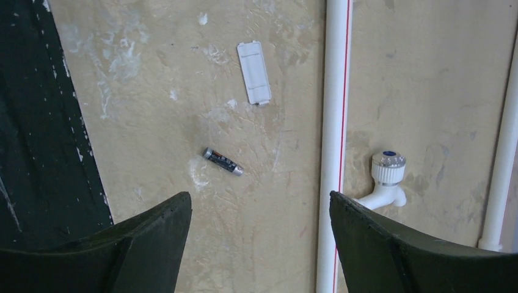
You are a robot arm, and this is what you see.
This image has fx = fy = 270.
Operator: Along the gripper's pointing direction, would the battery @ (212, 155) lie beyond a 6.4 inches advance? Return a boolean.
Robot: False
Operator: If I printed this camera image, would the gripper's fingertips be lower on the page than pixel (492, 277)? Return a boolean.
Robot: False
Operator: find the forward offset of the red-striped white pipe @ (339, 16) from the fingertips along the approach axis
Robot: 7.3 inches
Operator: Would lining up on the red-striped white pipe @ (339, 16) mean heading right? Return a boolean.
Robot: True
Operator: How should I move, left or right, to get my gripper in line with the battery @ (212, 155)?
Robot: Left
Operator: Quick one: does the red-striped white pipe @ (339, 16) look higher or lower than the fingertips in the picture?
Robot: Higher
